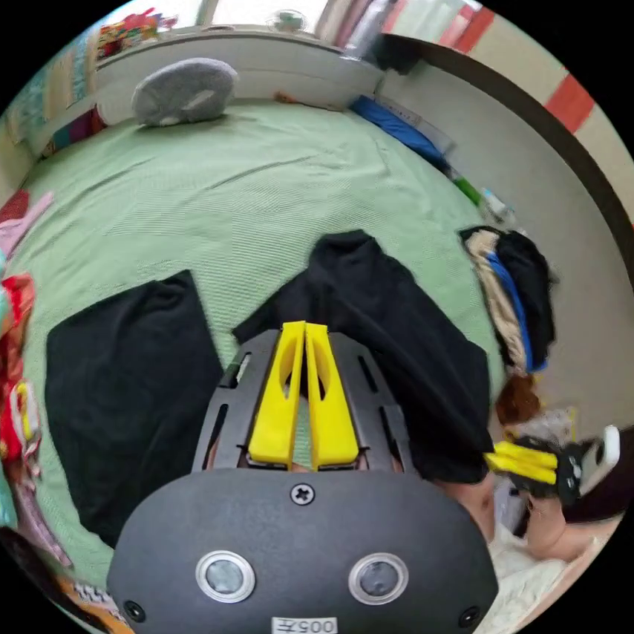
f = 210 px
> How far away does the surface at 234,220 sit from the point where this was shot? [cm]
38
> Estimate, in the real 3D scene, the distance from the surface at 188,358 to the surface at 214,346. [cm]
4
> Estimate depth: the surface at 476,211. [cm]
90
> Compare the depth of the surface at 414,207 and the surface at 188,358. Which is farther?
surface at 414,207
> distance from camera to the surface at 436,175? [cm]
92
